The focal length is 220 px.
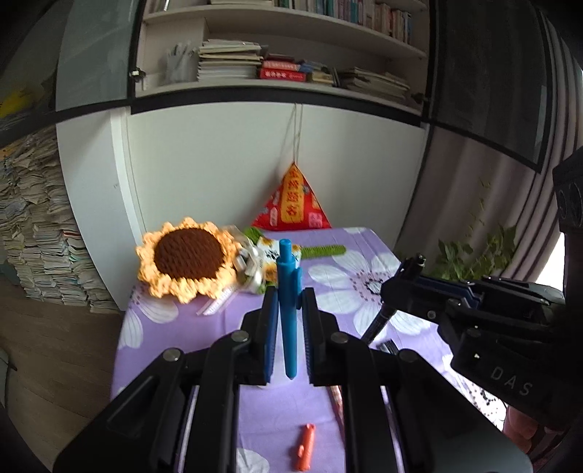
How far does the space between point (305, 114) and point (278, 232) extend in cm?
36.3

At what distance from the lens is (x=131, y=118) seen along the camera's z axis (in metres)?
0.446

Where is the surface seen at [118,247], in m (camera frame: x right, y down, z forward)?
(-0.589, 0.035, 0.586)

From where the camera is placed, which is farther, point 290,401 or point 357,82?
point 357,82

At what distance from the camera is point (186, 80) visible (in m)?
0.474

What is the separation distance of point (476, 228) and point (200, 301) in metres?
0.811

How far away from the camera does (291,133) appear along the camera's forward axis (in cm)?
61.7

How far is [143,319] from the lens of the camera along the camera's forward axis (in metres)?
0.300

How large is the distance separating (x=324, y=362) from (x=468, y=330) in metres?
0.059

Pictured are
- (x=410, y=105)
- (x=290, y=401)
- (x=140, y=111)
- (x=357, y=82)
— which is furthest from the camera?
(x=410, y=105)

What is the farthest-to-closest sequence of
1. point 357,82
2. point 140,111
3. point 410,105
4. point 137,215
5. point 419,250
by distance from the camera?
point 419,250 → point 410,105 → point 357,82 → point 137,215 → point 140,111

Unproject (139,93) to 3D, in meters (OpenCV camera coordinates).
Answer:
(-0.441, -0.415, 0.426)

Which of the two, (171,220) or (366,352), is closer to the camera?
(366,352)

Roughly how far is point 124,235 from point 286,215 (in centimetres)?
53.2

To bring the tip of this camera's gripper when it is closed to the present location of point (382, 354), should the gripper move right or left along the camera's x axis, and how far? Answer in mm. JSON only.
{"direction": "right", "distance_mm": 34}

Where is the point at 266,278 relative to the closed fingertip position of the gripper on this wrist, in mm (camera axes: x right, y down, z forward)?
(-46, 37, 255)

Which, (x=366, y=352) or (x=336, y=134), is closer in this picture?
(x=366, y=352)

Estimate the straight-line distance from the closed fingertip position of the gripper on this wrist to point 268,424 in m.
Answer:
0.210

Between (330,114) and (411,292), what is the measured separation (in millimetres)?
648

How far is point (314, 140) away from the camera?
2.123 feet

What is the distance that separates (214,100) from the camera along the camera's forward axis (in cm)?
51.3

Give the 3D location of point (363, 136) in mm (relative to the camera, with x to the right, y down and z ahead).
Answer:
(238, -343, 675)

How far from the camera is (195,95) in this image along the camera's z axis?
49.0cm

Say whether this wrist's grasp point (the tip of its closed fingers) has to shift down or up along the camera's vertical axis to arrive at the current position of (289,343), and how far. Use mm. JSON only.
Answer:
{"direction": "down", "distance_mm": 37}

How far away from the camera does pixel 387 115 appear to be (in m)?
0.666

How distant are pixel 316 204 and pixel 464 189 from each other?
0.589m

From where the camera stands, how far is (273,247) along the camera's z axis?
0.450m
